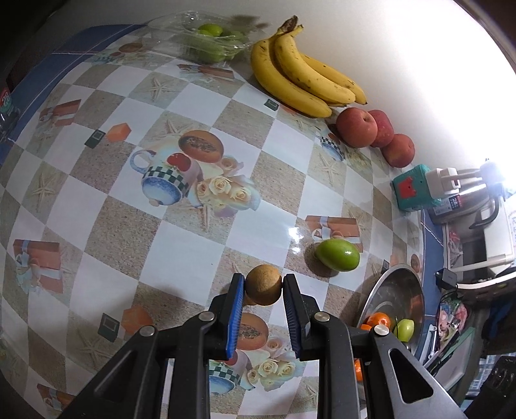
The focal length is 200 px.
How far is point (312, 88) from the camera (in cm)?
23.5
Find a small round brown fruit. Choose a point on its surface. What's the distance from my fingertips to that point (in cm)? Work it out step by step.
Where the fingertips would meet: at (261, 278), depth ≈ 13.1 cm
Small round brown fruit: at (263, 285), depth ≈ 11.6 cm
Ahead = object depth − fingertip depth = 11.6 − 13.1 = -1.5 cm
Right of the fingertips ≈ 0.1 cm
Down from the fingertips ≈ 0.0 cm
Total distance = √(ahead² + right² + down²) = √((-1.5)² + 0.1² + 0.0²) = 1.5 cm
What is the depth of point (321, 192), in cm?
24.9
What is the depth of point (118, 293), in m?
0.138
